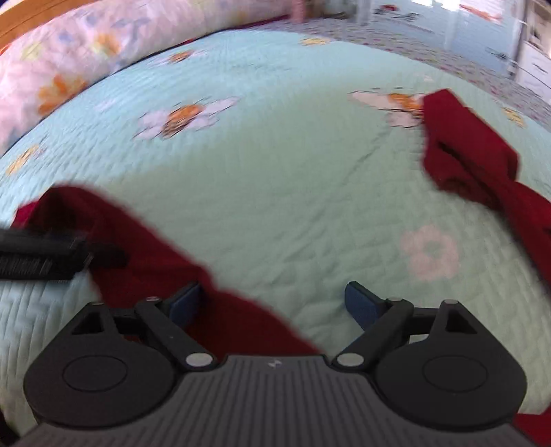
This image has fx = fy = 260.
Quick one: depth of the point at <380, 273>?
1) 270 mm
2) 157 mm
2

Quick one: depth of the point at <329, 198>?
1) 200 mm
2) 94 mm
1

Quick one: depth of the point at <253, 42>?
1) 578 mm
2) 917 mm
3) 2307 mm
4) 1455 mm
1

